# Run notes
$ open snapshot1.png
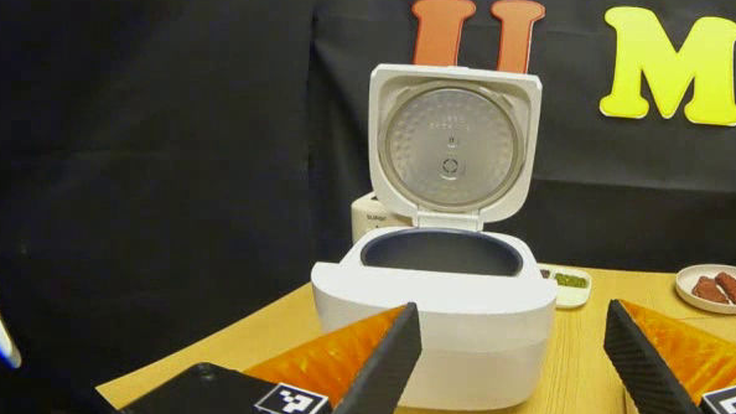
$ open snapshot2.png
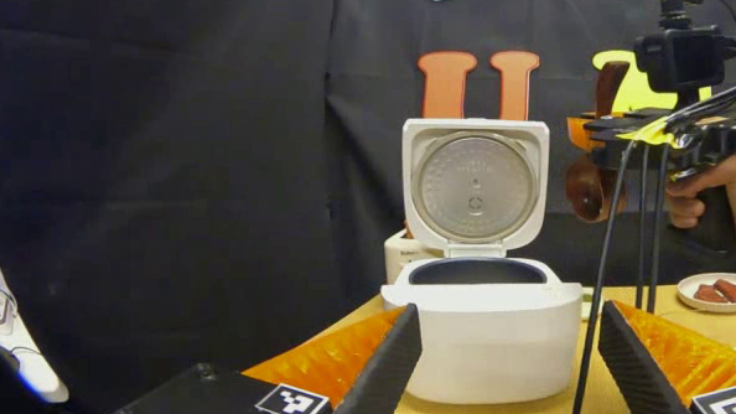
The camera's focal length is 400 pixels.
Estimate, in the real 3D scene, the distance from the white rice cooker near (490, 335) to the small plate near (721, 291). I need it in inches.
22.2
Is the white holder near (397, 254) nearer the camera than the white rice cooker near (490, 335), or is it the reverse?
white rice cooker
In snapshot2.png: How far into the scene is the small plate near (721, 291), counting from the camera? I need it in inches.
20.7
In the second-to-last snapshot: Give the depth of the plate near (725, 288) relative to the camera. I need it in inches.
18.2
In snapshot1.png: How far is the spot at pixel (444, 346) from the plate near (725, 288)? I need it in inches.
21.6
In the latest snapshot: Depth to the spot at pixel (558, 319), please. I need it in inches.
14.0
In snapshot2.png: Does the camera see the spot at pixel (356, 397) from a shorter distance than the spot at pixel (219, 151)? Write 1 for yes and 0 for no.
1
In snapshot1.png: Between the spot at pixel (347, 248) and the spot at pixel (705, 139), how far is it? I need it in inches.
35.0
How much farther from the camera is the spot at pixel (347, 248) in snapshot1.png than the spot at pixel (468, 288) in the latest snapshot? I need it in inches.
23.3
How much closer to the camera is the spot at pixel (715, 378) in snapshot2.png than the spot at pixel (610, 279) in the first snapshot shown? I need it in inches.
21.9
